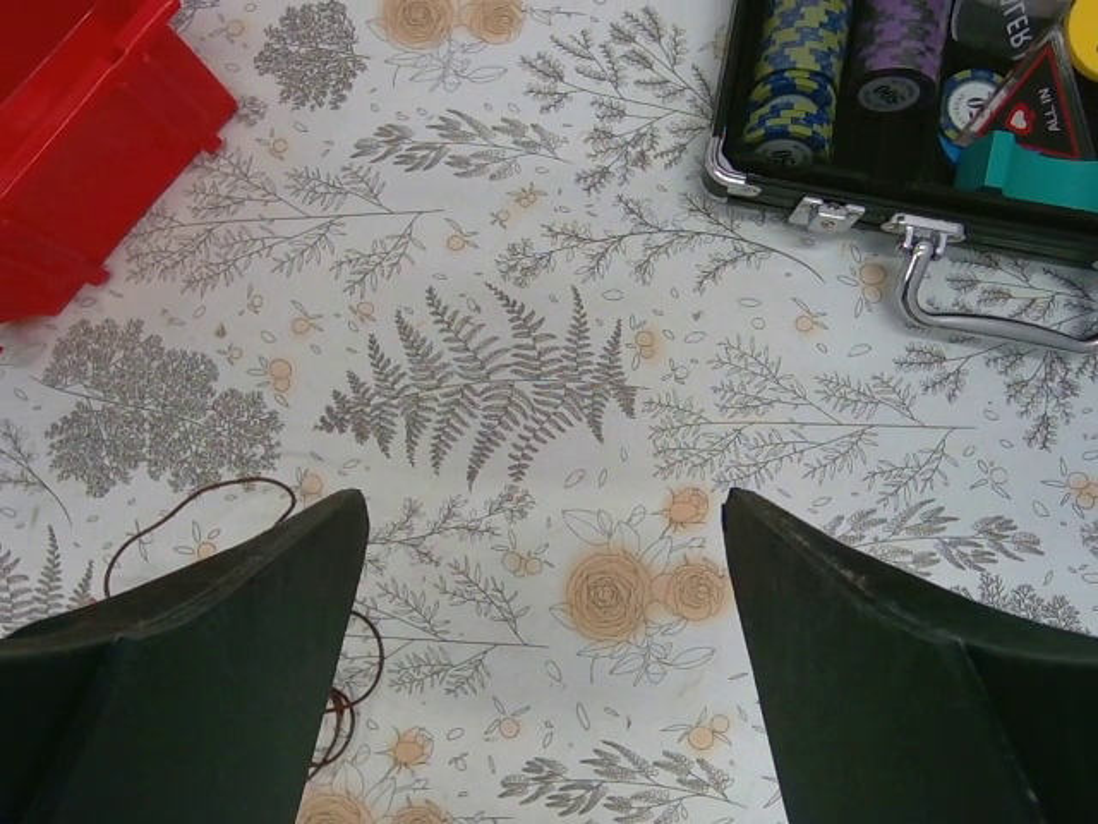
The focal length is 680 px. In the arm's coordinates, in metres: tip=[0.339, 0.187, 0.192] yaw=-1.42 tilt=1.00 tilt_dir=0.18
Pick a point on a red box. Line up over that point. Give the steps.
Red box: at (108, 103)
Going straight down, the gripper lands at: (566, 507)
Error right in the image ≈ -0.192 m
Error up in the image ≈ 0.170 m
Image right, in the arm's axes = (cos(yaw), sin(yaw)) = (cos(-1.42), sin(-1.42)) = (0.150, -0.989)
Image up, in the arm's axes = (-sin(yaw), cos(yaw)) = (0.989, 0.150)
Move = error right × image right + error up × image up = -0.192 × (0.150, -0.989) + 0.170 × (0.989, 0.150) = (0.139, 0.215) m
New position = tip + move = (0.339, 0.187) + (0.139, 0.215) = (0.478, 0.402) m
Length of the move = √(0.139² + 0.215²) = 0.256 m
Lined up to begin with (within 0.02 m)? 0.256 ≥ 0.02, so no
